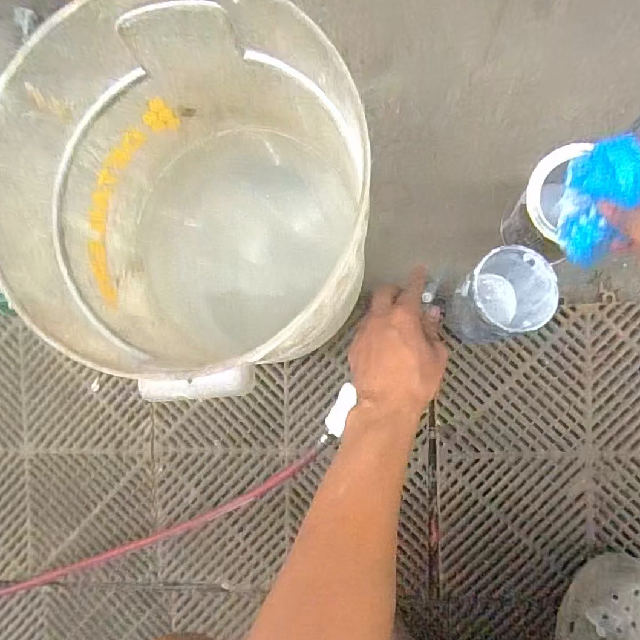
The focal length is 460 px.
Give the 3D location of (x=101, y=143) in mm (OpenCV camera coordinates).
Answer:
(-218, -174, 500)

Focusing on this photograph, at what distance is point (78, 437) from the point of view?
695 mm

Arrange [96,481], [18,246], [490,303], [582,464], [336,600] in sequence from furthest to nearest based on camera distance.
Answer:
1. [96,481]
2. [582,464]
3. [490,303]
4. [18,246]
5. [336,600]

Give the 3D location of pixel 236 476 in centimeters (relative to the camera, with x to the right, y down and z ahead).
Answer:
(-12.0, 23.0, 65.5)

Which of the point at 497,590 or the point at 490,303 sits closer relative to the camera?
the point at 490,303

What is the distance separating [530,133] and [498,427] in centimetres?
39.2

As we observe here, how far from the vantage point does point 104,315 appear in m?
0.47

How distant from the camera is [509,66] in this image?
0.63 m

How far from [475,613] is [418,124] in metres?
0.67

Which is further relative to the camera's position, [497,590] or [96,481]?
[96,481]

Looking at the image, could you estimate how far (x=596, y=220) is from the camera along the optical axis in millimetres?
330

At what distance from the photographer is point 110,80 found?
18.27 inches

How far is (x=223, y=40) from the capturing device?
1.460 feet

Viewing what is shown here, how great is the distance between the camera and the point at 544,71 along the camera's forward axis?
62.3 centimetres

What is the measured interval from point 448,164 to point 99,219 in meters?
0.44

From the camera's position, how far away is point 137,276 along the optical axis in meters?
0.58

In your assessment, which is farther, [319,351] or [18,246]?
[319,351]

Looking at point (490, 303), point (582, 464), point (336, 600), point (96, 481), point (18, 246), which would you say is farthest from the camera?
point (96, 481)

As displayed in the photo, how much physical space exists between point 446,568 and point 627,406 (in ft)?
1.07

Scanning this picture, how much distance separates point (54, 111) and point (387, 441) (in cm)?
41.3

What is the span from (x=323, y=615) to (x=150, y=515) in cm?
49.3

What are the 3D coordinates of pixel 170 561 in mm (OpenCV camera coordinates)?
(-219, 359, 663)

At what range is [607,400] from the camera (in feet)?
1.90
